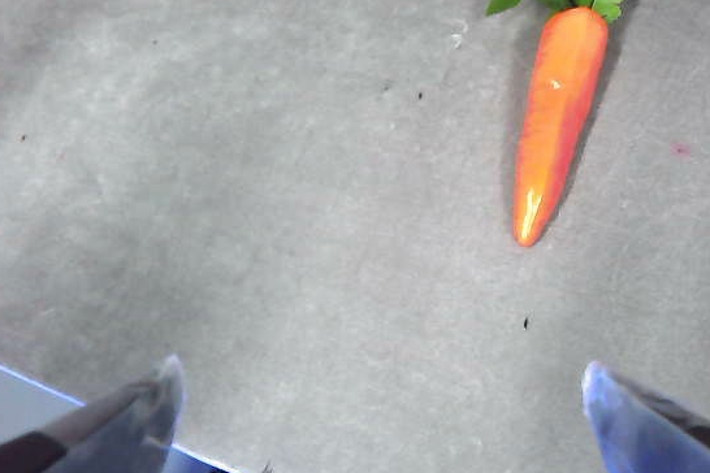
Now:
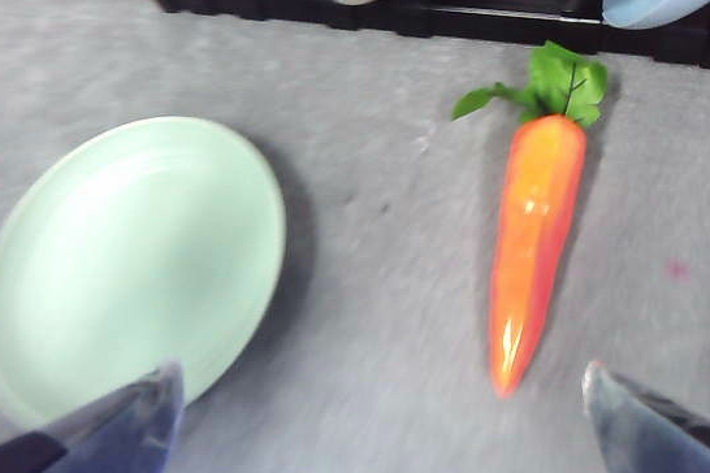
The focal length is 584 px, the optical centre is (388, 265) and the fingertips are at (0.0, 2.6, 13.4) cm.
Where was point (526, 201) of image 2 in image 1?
[553, 82]
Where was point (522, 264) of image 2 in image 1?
[546, 136]
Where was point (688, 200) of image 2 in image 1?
[694, 92]
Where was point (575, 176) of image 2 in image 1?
[597, 62]
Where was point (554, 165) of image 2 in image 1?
[579, 51]
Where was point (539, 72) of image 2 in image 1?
out of view
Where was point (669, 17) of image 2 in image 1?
out of view
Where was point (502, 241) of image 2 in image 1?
[529, 117]
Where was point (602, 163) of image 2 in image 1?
[620, 59]
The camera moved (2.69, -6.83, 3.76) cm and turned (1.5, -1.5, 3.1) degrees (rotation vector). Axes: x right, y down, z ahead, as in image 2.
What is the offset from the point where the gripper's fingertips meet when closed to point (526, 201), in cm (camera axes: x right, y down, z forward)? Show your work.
Match in image 1: (553, 82)
Lens distortion: small
Corrected for the turn = (553, 82) rotated by (-1.5, 1.5, -3.1) degrees = (558, 88)
Shift in y = 88 - 201 = -113 px
Pixels from centre = 88 - 265 = -177 px
Depth = (focal length × move down - pixels from centre × move ahead) / shift = (584 × (-6.83) - (-177) × 3.76) / (-113) = (-3988.72 - (-665.52)) / (-113) = -3323.2 / (-113) = 29.4 cm
Right of the camera = (x - centre x) × depth / focal length = (526 - 388) × 29.4 / 584 = 6.9 cm
Down from the camera = (y - centre y) × depth / focal length = (201 - 265) × 29.4 / 584 = -3.2 cm
From the fingertips = (right, down, depth) - fingertips = (6.9, -3.2, 29.4) - (0.0, 2.6, 13.4) = (6.9, -5.8, 16.0) cm
Between the fingers? no
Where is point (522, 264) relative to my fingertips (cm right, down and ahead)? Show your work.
Match in image 1: (546, 136)
Lens distortion: small
Corrected for the turn = (546, 136) rotated by (-1.5, 1.5, -3.1) degrees = (555, 142)
Shift in y = 142 - 264 = -122 px
Pixels from centre = 142 - 265 = -123 px
Depth = (focal length × move down - pixels from centre × move ahead) / shift = (584 × (-6.83) - (-123) × 3.76) / (-122) = (-3988.72 - (-462.48)) / (-122) = -3526.24 / (-122) = 28.9 cm
Right of the camera = (x - centre x) × depth / focal length = (522 - 388) × 28.9 / 584 = 6.6 cm
Down from the camera = (y - centre y) × depth / focal length = (264 - 265) × 28.9 / 584 = 0.0 cm
From the fingertips = (right, down, depth) - fingertips = (6.6, 0.0, 28.9) - (0.0, 2.6, 13.4) = (6.6, -2.6, 15.5) cm
Between the fingers? no
